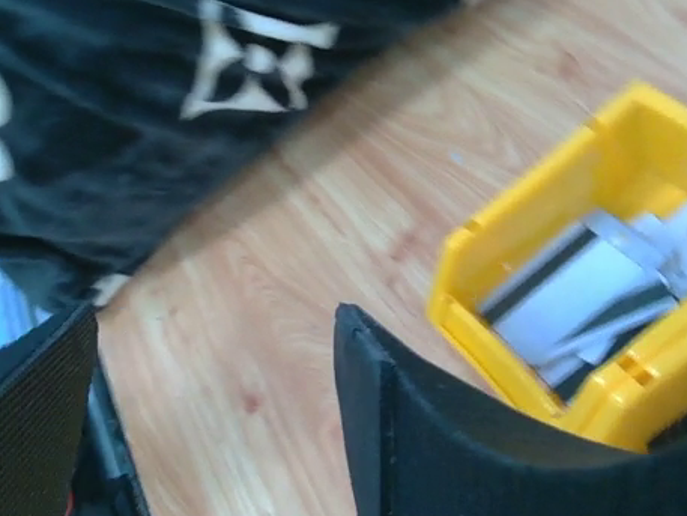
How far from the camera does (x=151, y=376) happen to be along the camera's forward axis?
1.805 feet

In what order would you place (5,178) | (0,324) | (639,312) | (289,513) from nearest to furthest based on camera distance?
(639,312) < (289,513) < (5,178) < (0,324)

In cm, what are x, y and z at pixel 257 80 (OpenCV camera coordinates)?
(-6.7, -13.8, 49.3)

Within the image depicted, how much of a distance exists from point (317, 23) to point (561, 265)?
24.3 cm

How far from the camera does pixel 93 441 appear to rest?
539 mm

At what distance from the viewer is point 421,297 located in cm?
47.6

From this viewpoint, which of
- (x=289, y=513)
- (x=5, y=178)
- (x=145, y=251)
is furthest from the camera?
(x=145, y=251)

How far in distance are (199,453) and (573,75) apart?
1.316 ft

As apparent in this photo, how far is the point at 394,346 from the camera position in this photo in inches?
4.54

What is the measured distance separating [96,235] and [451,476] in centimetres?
52.4

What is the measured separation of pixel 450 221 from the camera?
0.495 meters

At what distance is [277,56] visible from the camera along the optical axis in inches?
19.18

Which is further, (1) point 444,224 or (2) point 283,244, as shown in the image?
(2) point 283,244

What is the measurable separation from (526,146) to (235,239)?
25.4 centimetres

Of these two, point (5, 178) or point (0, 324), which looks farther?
point (0, 324)

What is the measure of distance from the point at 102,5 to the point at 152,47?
0.044m

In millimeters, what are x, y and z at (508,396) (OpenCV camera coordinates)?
(91, 78, 386)

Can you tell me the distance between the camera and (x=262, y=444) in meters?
0.476

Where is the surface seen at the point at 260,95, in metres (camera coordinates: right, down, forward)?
(-0.066, -0.129, 0.504)

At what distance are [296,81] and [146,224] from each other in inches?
7.20

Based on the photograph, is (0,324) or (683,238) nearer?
(683,238)

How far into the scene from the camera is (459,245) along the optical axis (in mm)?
395

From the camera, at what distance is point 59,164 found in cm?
48.0
